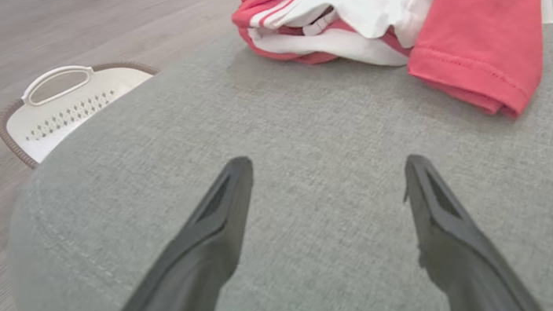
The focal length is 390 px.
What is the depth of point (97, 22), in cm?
112.0
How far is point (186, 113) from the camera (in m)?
0.228
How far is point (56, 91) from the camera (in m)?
0.606
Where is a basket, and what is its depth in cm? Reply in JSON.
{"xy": [70, 93], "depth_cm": 61.9}
